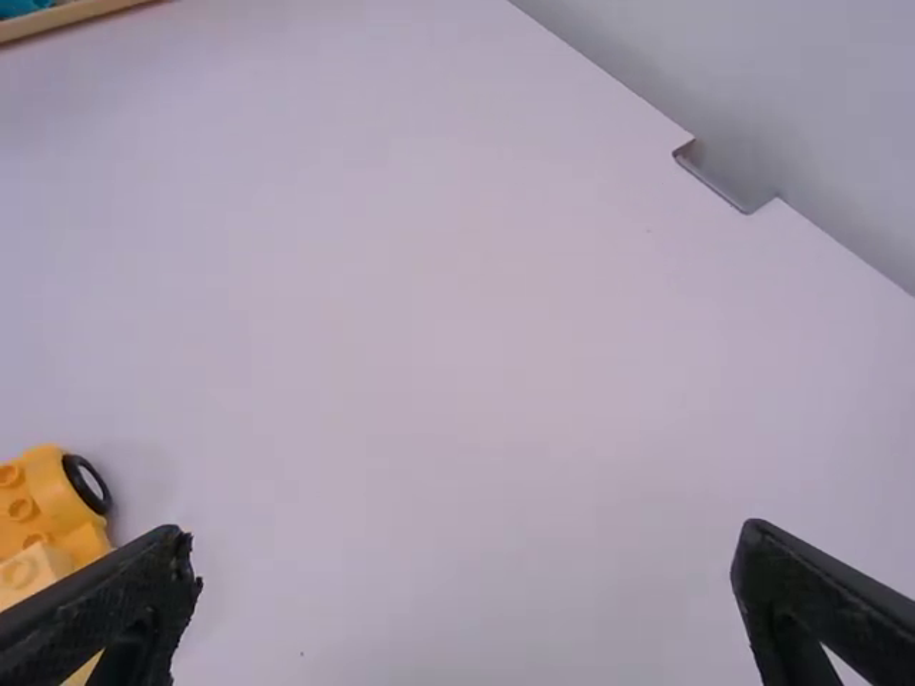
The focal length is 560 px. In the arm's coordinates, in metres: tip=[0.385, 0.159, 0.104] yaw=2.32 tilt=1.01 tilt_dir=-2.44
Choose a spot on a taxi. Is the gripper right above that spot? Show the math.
Taxi: pixel (56, 502)
Going straight down, the gripper lands at: (438, 635)
Gap right in the image ≈ -0.142 m
Gap up in the image ≈ 0.040 m
Image right, in the arm's axes = (cos(yaw), sin(yaw)) = (cos(2.32), sin(2.32)) = (-0.681, 0.732)
Image up, in the arm's axes = (-sin(yaw), cos(yaw)) = (-0.732, -0.681)
Move = gap right · image right + gap up · image up = -0.142 · (-0.681, 0.732) + 0.040 · (-0.732, -0.681) = (0.067, -0.131) m
Goal = tip + move = (0.385, 0.159) + (0.067, -0.131) = (0.452, 0.028) m
Distance to move = √(0.067² + (-0.131)²) = 0.147 m
Lined up (within 0.02 m)? 0.147 ≥ 0.02, so no
